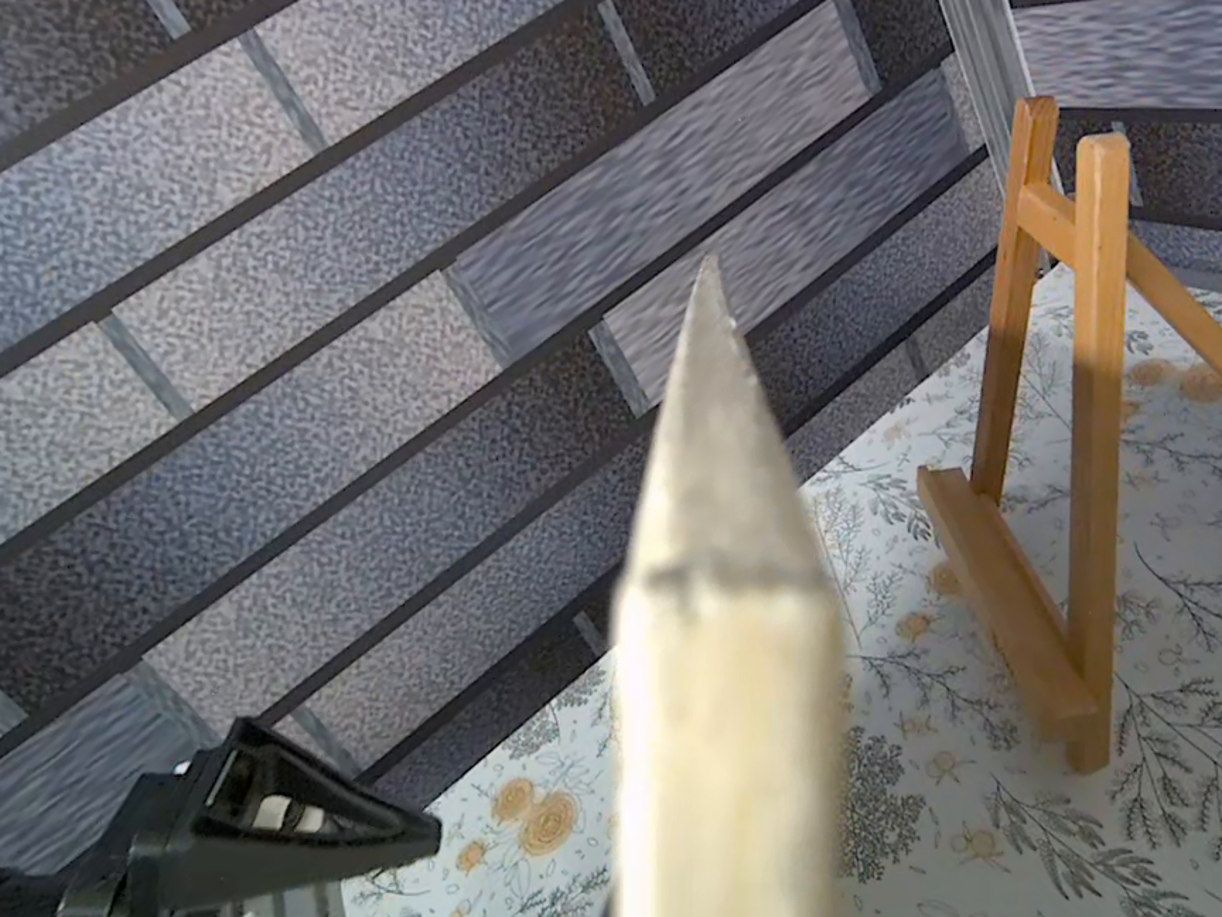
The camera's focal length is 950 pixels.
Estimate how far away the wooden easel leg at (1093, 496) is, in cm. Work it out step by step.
Actual span ≈ 27.2 cm
Edges: (1084, 772), (1105, 134)
Apparent span = √((1105 − 1084)² + (772 − 134)²) = 638 px
Distance = focal length × actual span ÷ apparent span = 950 × 27.2 ÷ 638 = 40.5 cm
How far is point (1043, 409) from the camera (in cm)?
67.5
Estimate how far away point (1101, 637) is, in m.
0.43
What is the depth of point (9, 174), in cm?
51.0
